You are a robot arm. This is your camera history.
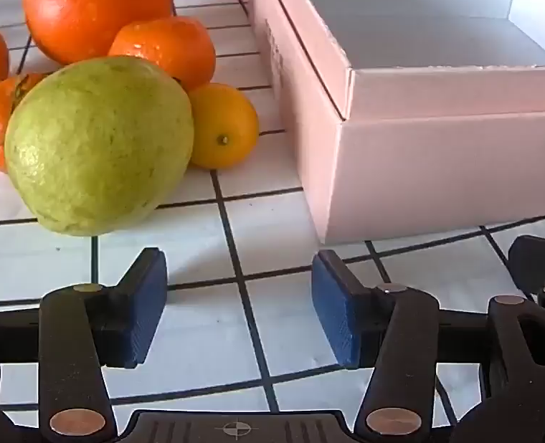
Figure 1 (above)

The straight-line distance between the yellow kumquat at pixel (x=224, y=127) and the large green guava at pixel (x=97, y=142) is 6.3 centimeters.
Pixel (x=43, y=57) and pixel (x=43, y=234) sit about 14.8 centimeters from each other.
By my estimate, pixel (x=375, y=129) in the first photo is 15.6 centimeters from the camera.
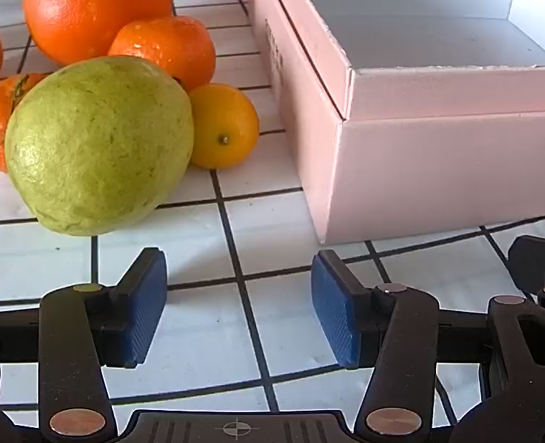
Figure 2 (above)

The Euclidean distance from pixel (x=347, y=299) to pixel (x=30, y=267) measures 11.5 centimeters.
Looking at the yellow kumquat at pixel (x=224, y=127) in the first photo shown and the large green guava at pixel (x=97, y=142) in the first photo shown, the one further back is the yellow kumquat.
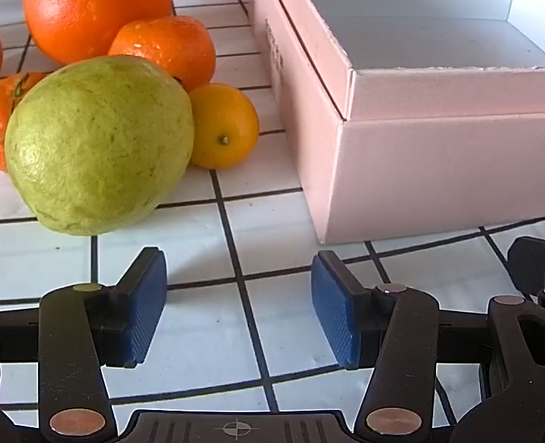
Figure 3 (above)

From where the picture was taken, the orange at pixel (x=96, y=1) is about 22.7 centimeters away.
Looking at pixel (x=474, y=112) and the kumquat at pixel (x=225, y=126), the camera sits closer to pixel (x=474, y=112).
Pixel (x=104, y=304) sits 10.3 centimeters from the camera.
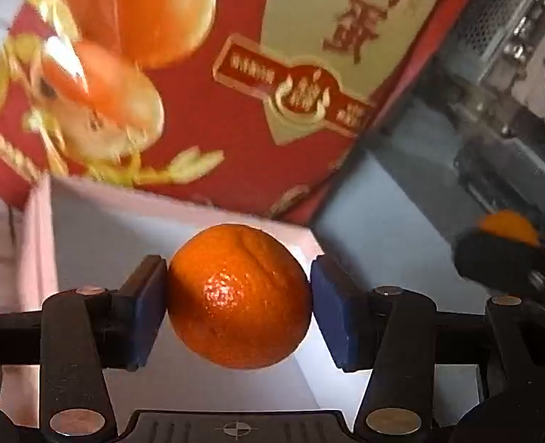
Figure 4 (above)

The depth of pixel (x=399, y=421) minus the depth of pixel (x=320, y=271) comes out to -6.8 centimeters.
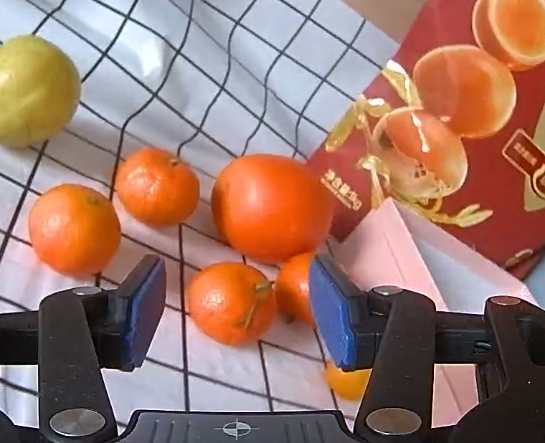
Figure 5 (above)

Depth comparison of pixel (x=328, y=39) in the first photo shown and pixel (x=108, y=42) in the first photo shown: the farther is pixel (x=108, y=42) in the first photo shown.
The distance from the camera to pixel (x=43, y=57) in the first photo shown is 28.2 centimeters.
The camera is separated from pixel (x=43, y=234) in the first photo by 18.4 centimeters.
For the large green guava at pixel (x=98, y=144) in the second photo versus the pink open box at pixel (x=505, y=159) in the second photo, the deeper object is the pink open box.
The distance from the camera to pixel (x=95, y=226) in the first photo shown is 16.1 centimeters.
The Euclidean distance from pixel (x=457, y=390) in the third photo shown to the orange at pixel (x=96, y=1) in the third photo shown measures 22.1 centimeters.
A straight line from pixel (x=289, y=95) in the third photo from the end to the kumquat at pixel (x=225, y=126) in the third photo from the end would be 3.7 centimeters long.
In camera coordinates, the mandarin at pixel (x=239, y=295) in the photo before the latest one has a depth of 13.5 centimeters.
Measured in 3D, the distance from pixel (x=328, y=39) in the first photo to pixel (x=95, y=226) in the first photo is 9.2 centimeters.
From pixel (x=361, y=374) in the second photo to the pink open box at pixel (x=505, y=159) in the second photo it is 8.8 centimeters.
